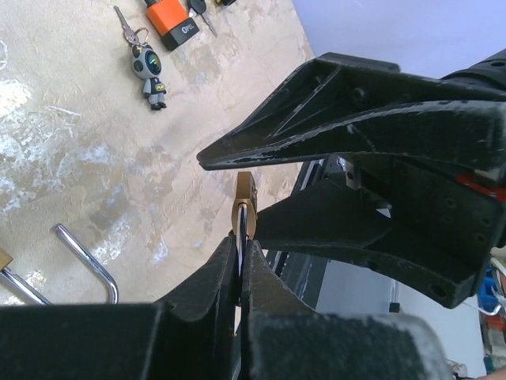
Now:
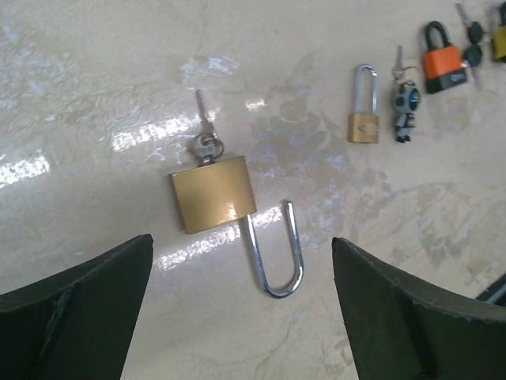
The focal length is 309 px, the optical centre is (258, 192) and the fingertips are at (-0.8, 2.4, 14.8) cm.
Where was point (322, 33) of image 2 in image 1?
out of view
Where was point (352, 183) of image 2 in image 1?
[128, 170]
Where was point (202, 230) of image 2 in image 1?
out of view
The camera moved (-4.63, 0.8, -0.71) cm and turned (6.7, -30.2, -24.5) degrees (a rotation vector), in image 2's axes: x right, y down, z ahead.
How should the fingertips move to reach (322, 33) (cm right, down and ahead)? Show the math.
Match in image 1: out of view, so can't triangulate
Depth ≈ 27.1 cm
Right of the camera ≈ 5.7 cm
Down from the camera ≈ -14.1 cm
From the fingertips = (right, down, depth) - fingertips = (5.7, -14.1, 27.1) - (-0.8, 2.4, 14.8) = (6.5, -16.5, 12.3) cm
Would the fingertips close on that exact spot? no
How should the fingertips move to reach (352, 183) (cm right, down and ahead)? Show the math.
Match in image 1: (128, 170)
Lens distortion: small
With the camera's turn undone = (128, 170) rotated by (-6.7, 30.2, 24.5) degrees = (305, 191)
Shift in x = 305 - 352 = -47 px
Pixels from centre = 305 - 258 = 47 px
Depth = (focal length · move right - pixels from centre · move ahead) / shift = (309 · (-4.63) - 47 · (-0.71)) / (-47) = (-1430.67 - (-33.37)) / (-47) = -1397.3 / (-47) = 29.7 cm
Right of the camera = (x - centre x) · depth / focal length = (352 - 258) · 29.7 / 309 = 9.0 cm
Down from the camera = (y - centre y) · depth / focal length = (183 - 192) · 29.7 / 309 = -0.9 cm
From the fingertips = (right, down, depth) - fingertips = (9.0, -0.9, 29.7) - (-0.8, 2.4, 14.8) = (9.8, -3.3, 14.9) cm
Would the fingertips close on that exact spot? no
